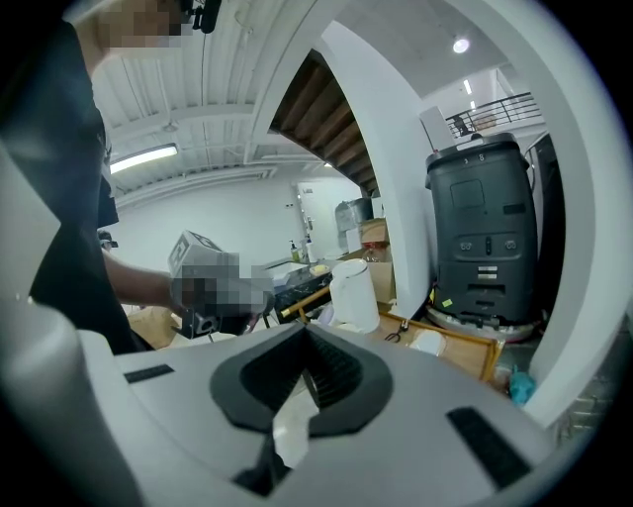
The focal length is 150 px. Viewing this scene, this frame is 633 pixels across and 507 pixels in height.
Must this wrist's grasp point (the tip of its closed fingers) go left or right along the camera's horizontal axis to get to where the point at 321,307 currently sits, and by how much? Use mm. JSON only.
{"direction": "right", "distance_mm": 71}

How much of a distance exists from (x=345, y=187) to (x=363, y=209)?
2.429 m

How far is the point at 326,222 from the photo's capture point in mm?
3771

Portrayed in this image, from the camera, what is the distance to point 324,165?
3569mm

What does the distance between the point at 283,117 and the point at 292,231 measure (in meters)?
2.266

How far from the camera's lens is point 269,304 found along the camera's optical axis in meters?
0.167

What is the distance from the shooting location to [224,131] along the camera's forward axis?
5.564ft

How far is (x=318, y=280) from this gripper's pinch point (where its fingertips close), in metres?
0.621

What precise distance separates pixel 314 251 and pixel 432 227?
38.01 inches

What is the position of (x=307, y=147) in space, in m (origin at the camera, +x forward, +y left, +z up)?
(2.090, 0.032, 1.686)

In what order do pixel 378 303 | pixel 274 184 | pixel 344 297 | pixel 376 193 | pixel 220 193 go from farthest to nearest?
pixel 274 184, pixel 220 193, pixel 376 193, pixel 378 303, pixel 344 297

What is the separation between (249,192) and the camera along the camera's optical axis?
3058 mm

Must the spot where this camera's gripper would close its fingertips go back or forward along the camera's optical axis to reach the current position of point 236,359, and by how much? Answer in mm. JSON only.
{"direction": "back", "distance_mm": 46}

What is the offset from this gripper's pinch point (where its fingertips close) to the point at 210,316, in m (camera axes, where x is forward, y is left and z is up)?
(0.076, 0.134, -0.037)

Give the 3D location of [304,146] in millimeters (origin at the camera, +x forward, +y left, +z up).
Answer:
(2070, 78, 1691)

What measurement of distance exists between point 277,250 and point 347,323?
293.6 centimetres

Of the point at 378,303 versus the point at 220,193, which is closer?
the point at 378,303

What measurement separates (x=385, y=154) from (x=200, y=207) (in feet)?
10.923

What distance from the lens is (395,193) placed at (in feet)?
2.305

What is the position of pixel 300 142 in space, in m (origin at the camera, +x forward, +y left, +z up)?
(2.025, 0.139, 1.735)

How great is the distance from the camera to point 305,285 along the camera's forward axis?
682mm

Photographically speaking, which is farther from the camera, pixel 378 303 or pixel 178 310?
pixel 378 303

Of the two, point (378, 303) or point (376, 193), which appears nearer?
point (378, 303)

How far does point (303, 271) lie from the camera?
0.877 metres

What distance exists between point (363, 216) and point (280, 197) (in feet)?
7.002

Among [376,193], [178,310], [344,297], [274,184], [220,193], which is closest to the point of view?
[178,310]

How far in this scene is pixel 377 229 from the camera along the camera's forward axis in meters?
1.383
